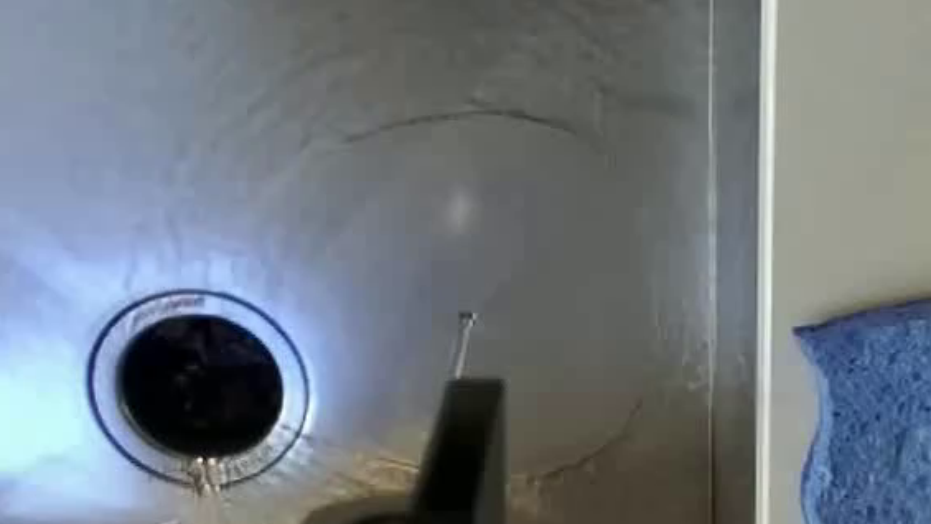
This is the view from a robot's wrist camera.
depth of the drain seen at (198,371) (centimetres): 65
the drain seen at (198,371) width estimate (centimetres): 12
